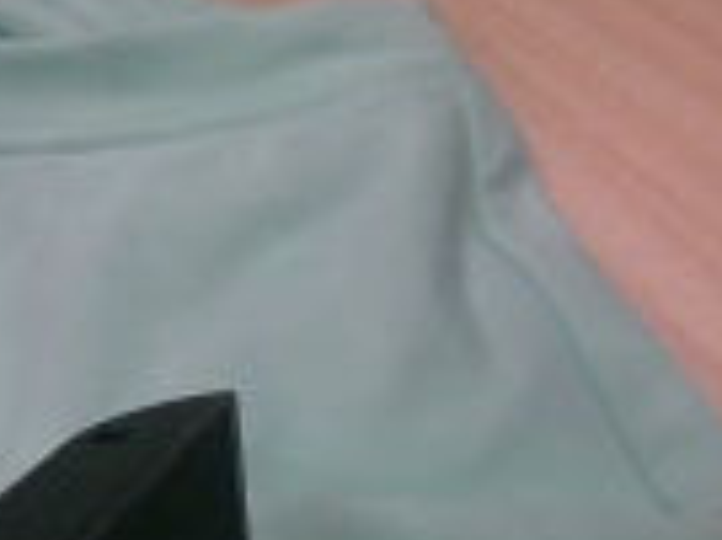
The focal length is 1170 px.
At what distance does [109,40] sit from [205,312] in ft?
0.165

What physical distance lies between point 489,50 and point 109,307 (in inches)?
2.38

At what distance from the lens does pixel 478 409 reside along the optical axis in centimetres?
12.8

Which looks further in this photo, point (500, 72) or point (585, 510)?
point (500, 72)

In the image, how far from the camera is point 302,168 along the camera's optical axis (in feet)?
0.507

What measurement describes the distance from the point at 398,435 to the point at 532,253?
29mm

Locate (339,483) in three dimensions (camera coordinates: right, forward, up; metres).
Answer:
(-0.002, 0.126, -0.023)

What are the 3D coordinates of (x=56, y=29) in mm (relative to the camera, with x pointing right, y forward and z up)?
(-41, 179, 33)

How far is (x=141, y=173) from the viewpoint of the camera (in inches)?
6.24

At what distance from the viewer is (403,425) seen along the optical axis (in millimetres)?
129

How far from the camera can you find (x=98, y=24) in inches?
7.00

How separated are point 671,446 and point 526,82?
58 mm

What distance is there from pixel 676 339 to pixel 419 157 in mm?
42

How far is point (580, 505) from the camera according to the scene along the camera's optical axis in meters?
0.116

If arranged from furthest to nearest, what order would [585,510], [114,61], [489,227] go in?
[114,61]
[489,227]
[585,510]

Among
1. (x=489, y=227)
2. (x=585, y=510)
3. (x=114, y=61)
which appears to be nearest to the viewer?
(x=585, y=510)

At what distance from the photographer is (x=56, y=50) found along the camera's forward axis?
0.175 metres

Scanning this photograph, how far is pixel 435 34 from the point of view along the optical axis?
16.5cm

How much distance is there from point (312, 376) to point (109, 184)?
0.041 metres

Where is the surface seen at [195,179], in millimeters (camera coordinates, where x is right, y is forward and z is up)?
(-20, 156, 11)

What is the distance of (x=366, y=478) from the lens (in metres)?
0.125
